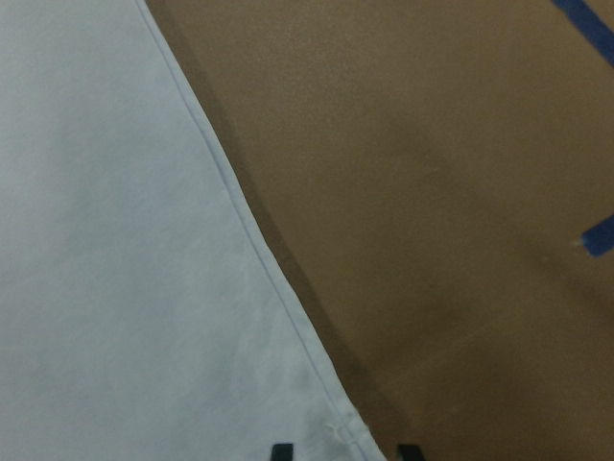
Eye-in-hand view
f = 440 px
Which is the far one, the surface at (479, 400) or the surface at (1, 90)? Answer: surface at (1, 90)
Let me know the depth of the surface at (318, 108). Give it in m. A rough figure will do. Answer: 0.20
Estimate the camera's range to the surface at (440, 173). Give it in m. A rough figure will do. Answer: 0.18
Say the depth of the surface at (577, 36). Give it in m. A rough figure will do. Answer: 0.19
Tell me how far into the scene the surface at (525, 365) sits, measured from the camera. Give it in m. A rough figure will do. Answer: 0.16
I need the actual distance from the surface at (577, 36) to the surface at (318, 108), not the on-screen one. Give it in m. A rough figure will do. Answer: 0.11
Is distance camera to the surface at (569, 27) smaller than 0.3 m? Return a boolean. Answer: True
